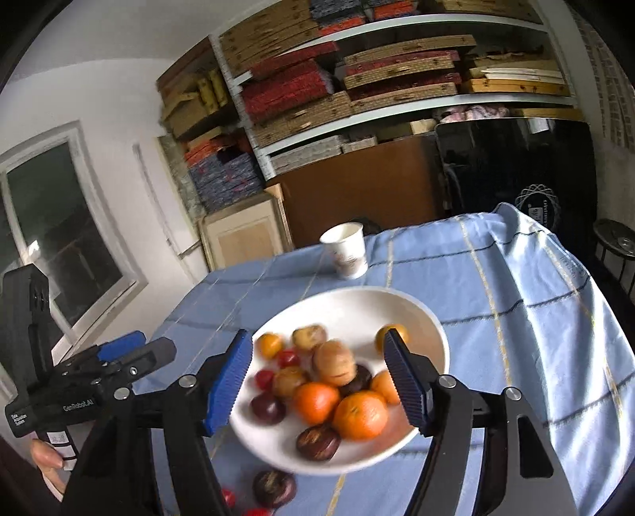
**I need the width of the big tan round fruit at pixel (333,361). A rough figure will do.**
Close to 37 mm.

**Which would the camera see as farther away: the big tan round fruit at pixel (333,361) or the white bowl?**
Looks like the white bowl.

